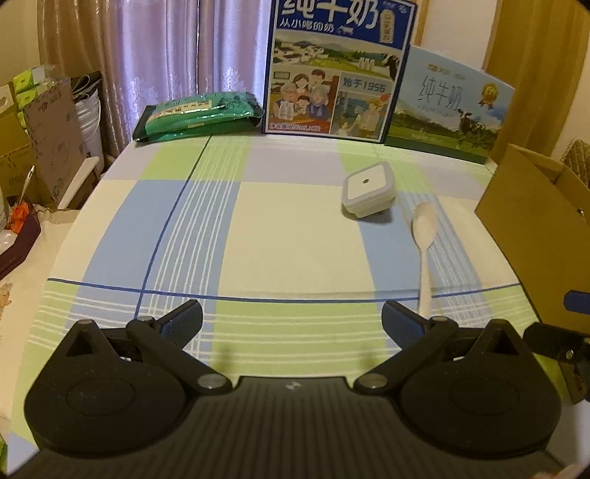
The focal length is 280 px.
How wide must the gripper open to fit around the small white adapter @ (368, 193) in cm? Round it. Digits only.
7
How far do you reckon the green packet @ (199, 116) is from the table @ (287, 235) in cm? Round it. Digits only.
27
From where the camera stands, is the small white adapter @ (368, 193) or the green packet @ (199, 116) closer?
small white adapter
